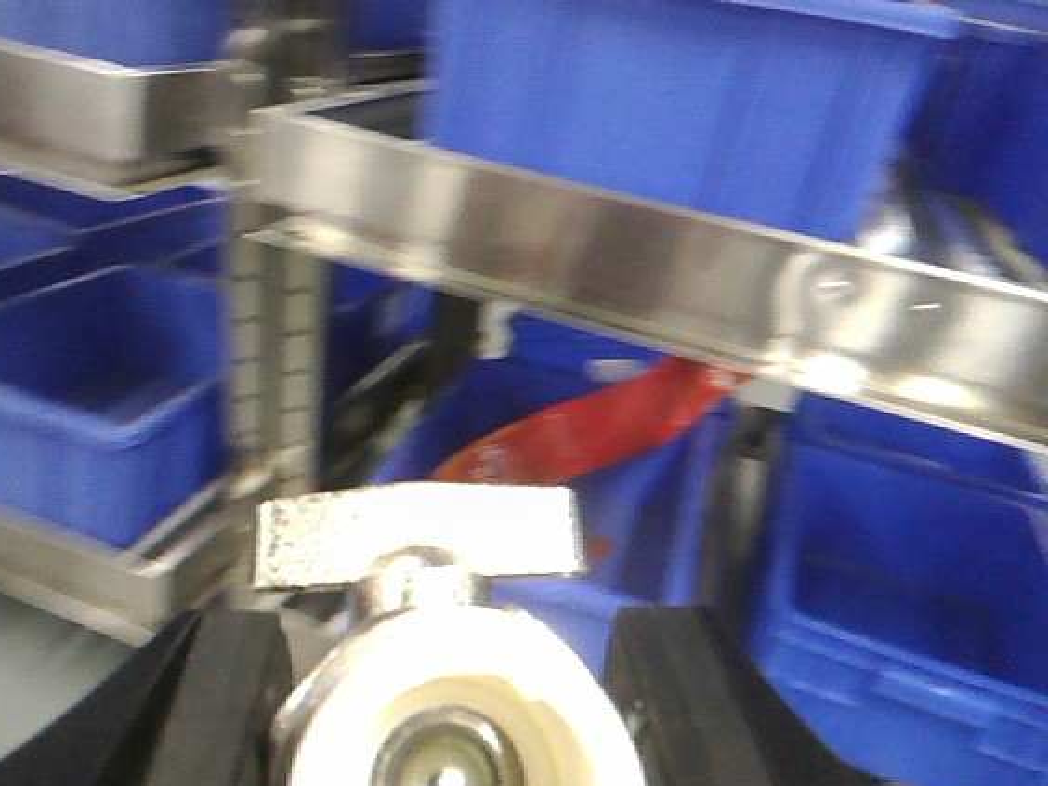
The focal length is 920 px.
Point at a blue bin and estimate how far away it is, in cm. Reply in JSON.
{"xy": [902, 627], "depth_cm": 116.8}
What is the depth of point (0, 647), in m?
1.208
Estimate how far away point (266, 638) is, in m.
0.107
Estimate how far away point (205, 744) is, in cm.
9.1
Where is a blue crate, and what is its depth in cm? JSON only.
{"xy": [753, 110], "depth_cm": 61.3}
